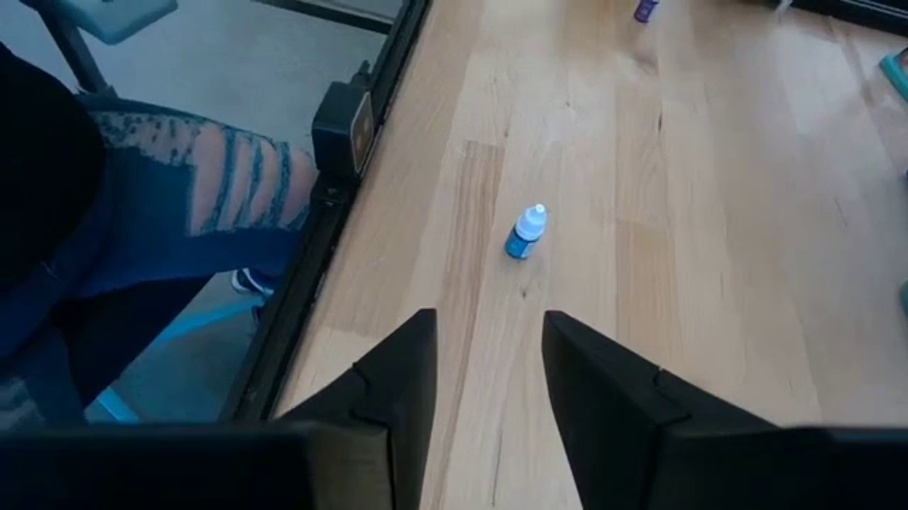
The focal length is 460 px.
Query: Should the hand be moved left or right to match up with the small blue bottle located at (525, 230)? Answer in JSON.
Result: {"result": "right"}
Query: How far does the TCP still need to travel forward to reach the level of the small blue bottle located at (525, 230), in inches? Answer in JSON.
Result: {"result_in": 7.3}
